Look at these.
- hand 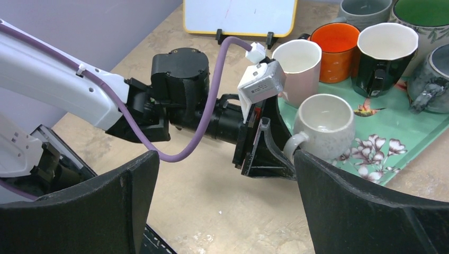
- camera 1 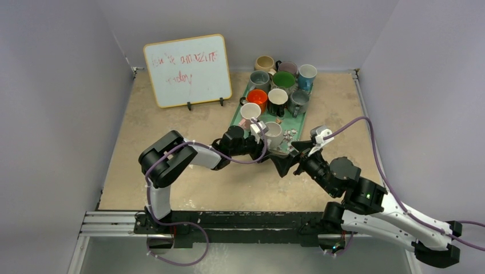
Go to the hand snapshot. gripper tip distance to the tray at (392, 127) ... 37.9 cm
